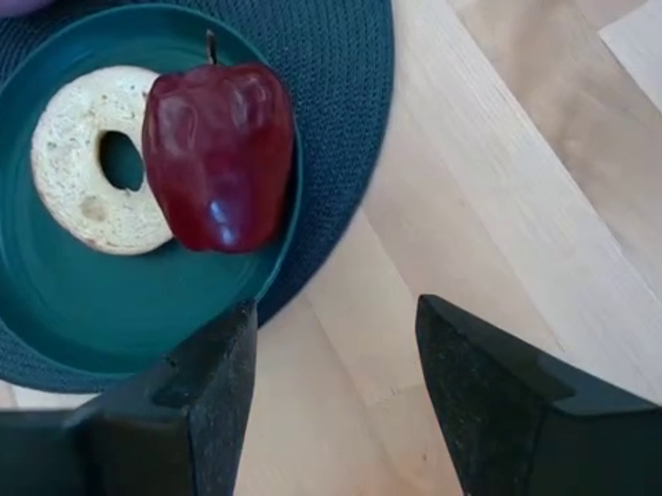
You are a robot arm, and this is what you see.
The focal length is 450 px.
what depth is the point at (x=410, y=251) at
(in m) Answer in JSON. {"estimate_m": 0.230}
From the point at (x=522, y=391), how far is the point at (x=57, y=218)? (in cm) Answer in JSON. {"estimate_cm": 25.2}
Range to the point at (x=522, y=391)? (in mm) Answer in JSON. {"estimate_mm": 68}
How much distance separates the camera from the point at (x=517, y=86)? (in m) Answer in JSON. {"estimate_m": 0.232}
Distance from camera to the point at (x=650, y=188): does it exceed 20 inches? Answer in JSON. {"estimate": false}
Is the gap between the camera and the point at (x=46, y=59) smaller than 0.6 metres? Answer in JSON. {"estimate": true}
